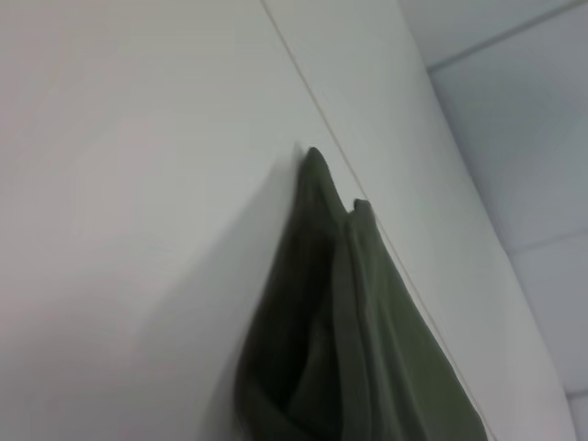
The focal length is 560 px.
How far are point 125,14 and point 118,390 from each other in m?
0.135

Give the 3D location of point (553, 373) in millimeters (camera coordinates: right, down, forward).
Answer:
(519, 293, 1104)

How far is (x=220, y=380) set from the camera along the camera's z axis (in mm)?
187

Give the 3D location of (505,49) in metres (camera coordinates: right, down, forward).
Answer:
(0.331, -0.266, 0.859)

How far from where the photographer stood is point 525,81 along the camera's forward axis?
88.0cm

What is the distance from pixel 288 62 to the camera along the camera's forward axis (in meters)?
0.352

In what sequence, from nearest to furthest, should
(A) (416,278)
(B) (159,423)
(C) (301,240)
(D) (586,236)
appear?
(B) (159,423) < (C) (301,240) < (A) (416,278) < (D) (586,236)

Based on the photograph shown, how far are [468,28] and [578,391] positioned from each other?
81.0cm

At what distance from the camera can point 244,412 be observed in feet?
0.638

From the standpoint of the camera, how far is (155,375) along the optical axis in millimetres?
162

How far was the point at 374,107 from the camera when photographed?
0.510 m

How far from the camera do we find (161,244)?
7.18 inches

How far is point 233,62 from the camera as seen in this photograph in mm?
279

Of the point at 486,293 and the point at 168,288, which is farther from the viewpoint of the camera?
the point at 486,293

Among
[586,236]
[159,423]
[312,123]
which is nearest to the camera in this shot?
[159,423]

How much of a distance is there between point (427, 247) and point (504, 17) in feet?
1.625

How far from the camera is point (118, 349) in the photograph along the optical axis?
15.2cm

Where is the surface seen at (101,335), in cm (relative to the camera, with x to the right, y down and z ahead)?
(-4.9, 3.0, 14.9)

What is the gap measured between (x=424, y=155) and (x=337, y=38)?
226mm

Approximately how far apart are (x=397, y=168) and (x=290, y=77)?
7.81 inches

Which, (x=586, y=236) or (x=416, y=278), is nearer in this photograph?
(x=416, y=278)

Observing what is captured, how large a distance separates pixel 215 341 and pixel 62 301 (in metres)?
0.063

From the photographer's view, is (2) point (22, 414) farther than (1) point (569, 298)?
No
